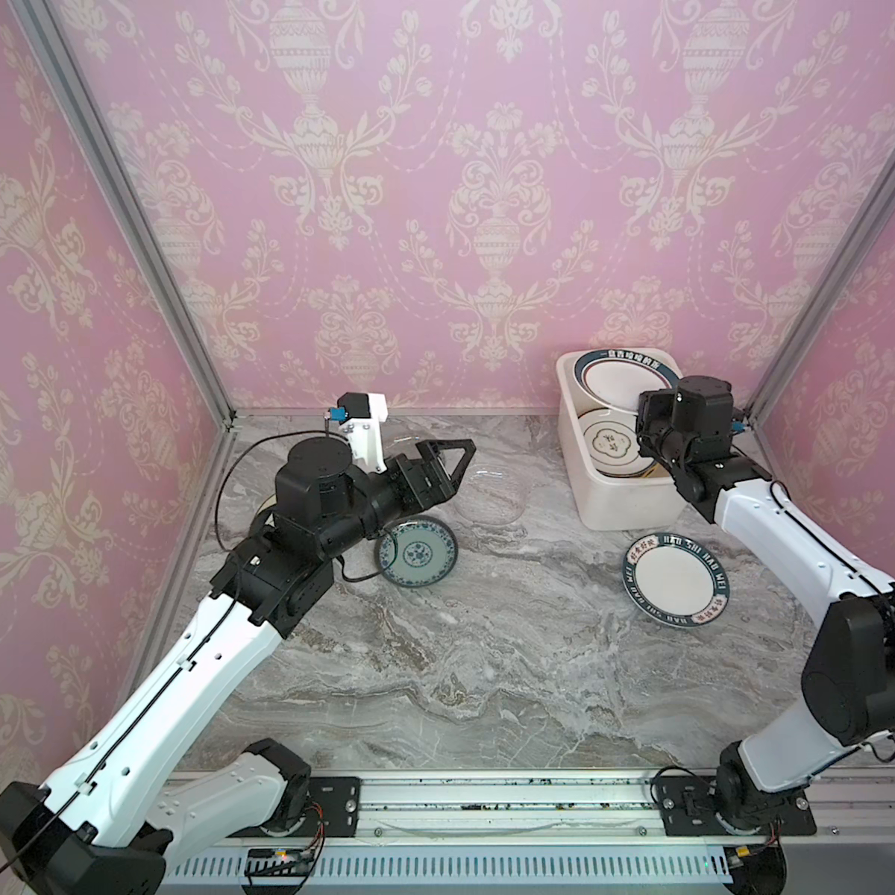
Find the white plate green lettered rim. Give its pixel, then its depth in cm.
(675, 579), 98.8 cm
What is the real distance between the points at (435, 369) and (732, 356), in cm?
62.7
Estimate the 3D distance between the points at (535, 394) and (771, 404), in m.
0.521
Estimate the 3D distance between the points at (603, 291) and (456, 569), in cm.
58.5
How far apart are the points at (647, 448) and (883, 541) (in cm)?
45.7
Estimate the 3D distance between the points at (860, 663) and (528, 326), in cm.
80.5
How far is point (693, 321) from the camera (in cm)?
108.8
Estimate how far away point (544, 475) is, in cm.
113.3
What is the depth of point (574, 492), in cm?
109.0
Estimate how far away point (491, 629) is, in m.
0.922
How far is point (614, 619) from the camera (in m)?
0.933
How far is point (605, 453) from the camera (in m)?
1.120
